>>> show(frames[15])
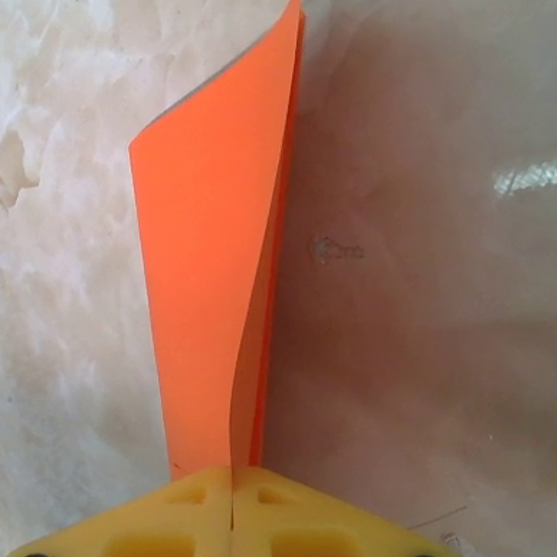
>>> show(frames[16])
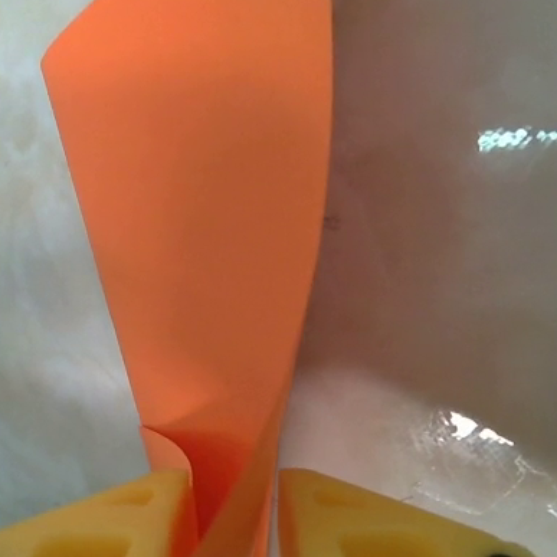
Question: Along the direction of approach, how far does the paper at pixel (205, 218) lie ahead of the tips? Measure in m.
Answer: 0.047

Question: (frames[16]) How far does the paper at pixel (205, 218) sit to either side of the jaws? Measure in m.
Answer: left 0.006

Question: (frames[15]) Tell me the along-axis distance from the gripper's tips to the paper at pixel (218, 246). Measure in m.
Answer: 0.058

